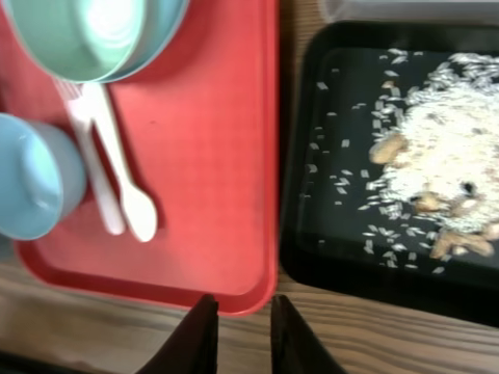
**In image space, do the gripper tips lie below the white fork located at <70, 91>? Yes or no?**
yes

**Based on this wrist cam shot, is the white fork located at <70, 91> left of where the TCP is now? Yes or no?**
yes

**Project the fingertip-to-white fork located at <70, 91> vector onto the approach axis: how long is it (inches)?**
9.8 inches

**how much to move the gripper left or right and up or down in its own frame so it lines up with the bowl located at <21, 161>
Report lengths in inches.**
left 9.3 inches, down 2.1 inches

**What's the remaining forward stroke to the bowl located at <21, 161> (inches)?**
10.3 inches

